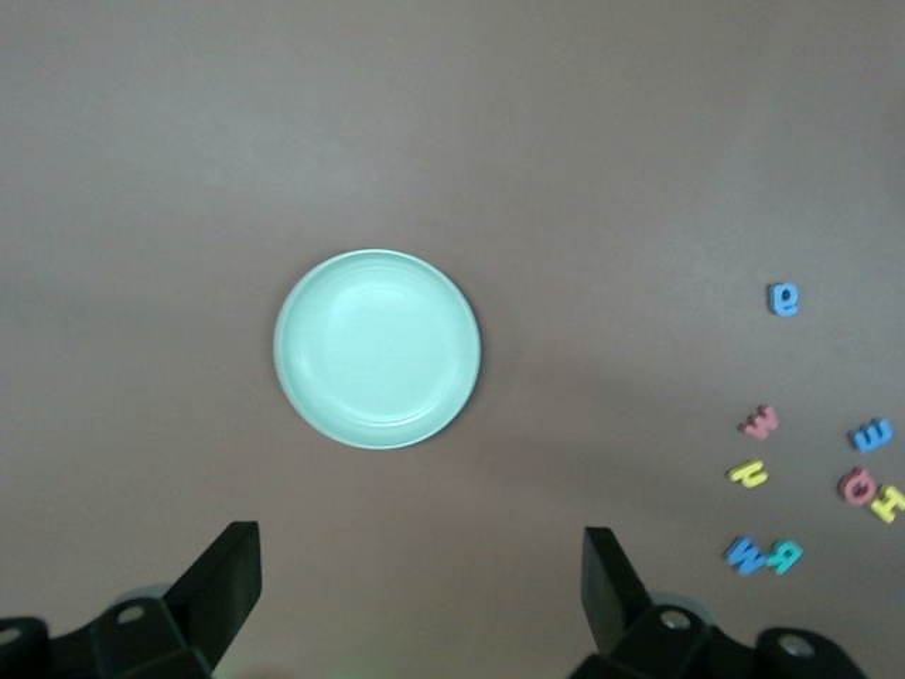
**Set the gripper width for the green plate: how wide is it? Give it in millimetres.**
201 mm

